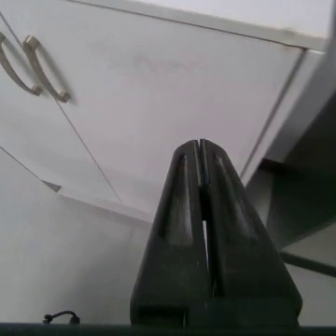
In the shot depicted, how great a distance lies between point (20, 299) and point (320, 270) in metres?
0.98

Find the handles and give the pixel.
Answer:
[40, 69]

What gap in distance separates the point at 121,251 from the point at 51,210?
29.6cm

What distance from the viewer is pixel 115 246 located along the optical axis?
1.03 m

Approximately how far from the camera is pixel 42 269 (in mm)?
1029

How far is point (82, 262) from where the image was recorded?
1.03 meters

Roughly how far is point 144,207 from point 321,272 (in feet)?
2.04

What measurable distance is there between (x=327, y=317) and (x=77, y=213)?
88.8 centimetres

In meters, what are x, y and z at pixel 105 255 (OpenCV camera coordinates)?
(-0.208, 0.293, 1.027)

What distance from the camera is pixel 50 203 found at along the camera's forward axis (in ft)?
3.62

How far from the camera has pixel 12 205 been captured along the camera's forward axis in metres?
1.11

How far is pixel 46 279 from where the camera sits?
3.334 ft

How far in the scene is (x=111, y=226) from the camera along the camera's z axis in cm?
105.6

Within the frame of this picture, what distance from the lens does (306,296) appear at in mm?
956

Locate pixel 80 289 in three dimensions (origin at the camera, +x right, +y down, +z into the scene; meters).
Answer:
(-0.284, 0.398, 0.998)
